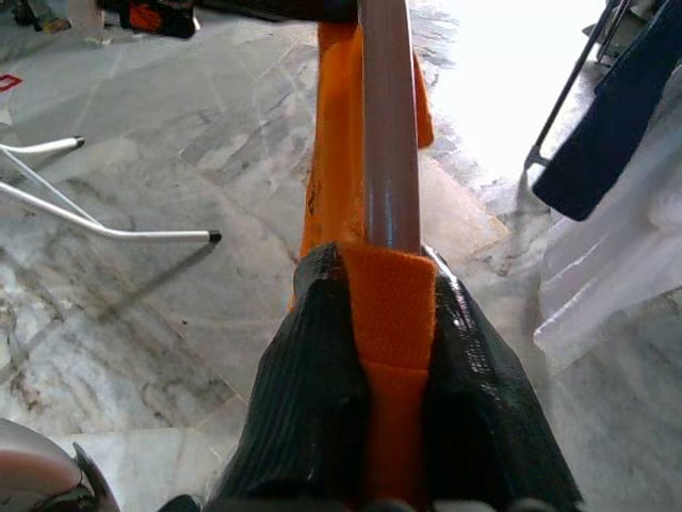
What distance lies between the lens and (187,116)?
50.68 inches

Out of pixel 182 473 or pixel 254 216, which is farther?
pixel 254 216

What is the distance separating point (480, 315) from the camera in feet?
0.224

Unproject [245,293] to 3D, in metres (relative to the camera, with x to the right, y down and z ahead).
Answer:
(-0.200, 0.085, 0.915)

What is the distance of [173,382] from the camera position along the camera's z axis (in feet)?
2.632

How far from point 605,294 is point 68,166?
4.199 feet

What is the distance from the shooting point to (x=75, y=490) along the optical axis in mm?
372

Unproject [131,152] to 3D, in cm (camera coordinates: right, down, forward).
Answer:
(-57.3, -27.6, 118.8)

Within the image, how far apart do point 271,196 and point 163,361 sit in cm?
46.2

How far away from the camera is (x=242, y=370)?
81.6 centimetres

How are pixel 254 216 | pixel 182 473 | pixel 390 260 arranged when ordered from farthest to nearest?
pixel 254 216, pixel 182 473, pixel 390 260

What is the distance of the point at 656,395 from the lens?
82.1 cm

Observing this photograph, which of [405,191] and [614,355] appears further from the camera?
[614,355]

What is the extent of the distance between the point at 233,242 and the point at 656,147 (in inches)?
31.37

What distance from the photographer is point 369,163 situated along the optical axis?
74 millimetres

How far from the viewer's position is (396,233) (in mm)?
70

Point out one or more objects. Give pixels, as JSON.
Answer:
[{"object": "pink hanger bar", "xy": [390, 127]}]

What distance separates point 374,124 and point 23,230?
1.198 meters
